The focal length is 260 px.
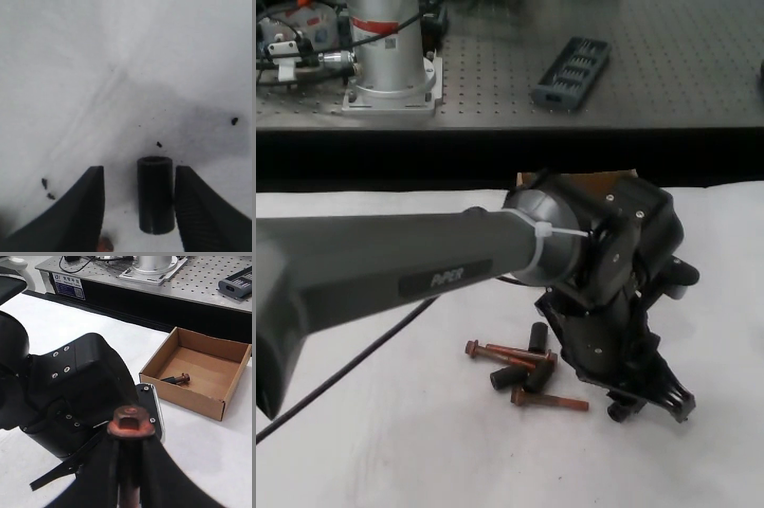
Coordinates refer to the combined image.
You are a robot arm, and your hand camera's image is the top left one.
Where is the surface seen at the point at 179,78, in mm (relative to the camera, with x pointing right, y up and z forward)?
(28, 25, 135)

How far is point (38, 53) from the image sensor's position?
130 millimetres

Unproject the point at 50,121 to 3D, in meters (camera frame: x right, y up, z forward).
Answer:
(-0.038, 0.002, 0.133)

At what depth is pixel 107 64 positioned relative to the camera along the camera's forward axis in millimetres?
133

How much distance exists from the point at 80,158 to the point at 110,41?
0.062 metres

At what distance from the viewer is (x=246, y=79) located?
13.7cm

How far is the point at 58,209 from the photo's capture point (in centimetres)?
8.2

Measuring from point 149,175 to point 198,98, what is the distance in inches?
1.92

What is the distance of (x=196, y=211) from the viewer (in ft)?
0.281

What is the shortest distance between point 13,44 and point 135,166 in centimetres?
8.6

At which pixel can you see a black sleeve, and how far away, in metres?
(155, 195), 0.123 metres

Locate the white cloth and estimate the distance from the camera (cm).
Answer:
[47, 78], 13.1 cm

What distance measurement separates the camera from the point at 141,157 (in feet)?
0.447

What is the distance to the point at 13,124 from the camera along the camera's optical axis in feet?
0.432

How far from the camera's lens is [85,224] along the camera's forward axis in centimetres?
8.6

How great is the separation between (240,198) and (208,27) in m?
0.093
